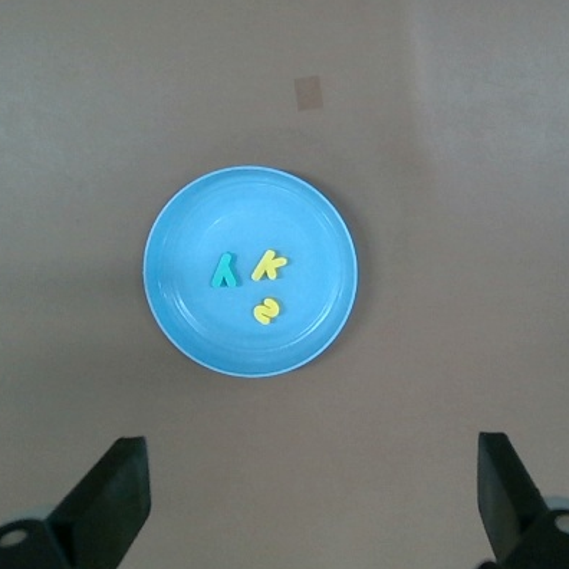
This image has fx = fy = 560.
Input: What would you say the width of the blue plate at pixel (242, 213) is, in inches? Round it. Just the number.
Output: 8
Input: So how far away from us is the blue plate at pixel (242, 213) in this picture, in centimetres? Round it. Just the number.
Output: 53
